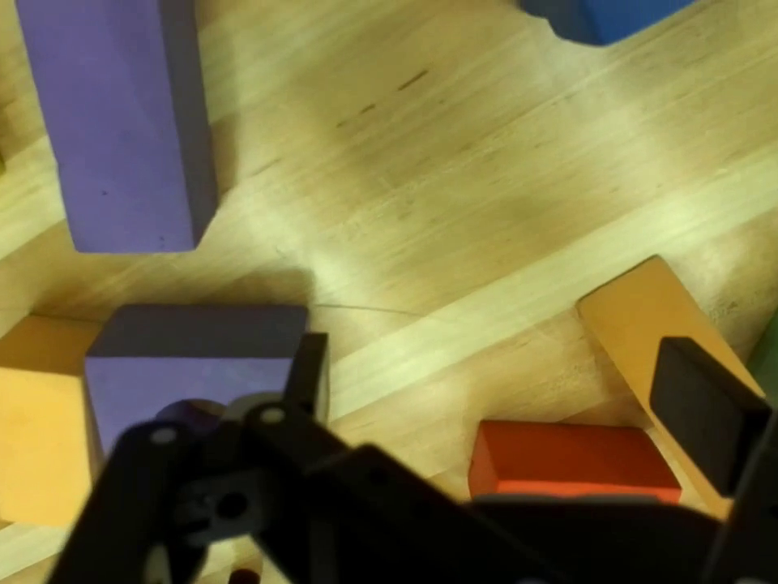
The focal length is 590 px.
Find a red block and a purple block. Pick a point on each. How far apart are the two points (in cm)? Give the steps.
Red block: pixel (536, 459), depth ≈ 24.4 cm
Purple block: pixel (111, 47), depth ≈ 16.0 cm
Gap across the image ≈ 19.1 cm
Depth gap = 24.4 − 16.0 = 8.4 cm
Distance = √(gap across the image² + depth gap²) = √(19.1² + 8.4²) = 20.9 cm
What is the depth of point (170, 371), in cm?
20.9
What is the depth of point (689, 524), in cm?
9.0
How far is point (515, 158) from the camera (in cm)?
21.3
